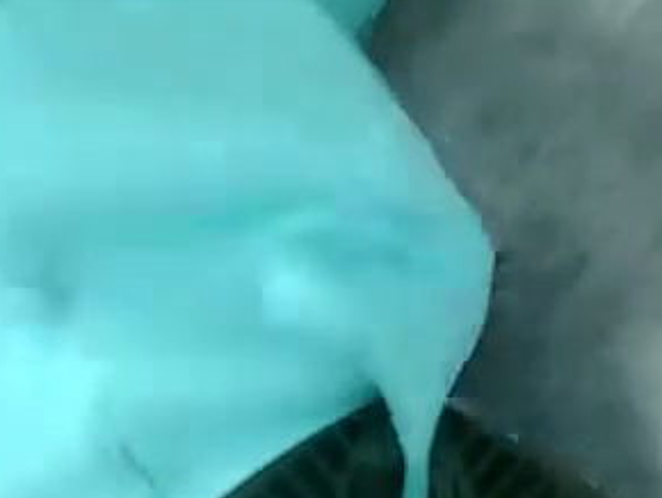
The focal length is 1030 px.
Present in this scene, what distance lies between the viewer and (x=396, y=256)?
5.38 inches

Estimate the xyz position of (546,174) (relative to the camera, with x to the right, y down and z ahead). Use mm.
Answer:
(37, -13, 174)

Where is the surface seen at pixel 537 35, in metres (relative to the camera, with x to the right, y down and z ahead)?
(0.034, -0.036, 0.170)

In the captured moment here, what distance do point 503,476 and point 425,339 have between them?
0.95 inches

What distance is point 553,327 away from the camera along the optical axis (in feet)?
0.58

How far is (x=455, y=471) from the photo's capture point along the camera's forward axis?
0.395 feet

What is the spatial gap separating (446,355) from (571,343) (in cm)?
5.0

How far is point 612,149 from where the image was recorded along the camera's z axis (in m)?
0.17

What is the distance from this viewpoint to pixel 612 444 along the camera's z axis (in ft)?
0.59

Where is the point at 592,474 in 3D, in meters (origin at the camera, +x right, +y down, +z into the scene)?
(0.047, 0.040, 0.180)

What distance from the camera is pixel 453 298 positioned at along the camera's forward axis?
136 mm

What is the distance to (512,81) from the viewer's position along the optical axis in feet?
0.57

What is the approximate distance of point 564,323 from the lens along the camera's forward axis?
177 millimetres

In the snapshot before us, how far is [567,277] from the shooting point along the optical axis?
17.6 centimetres
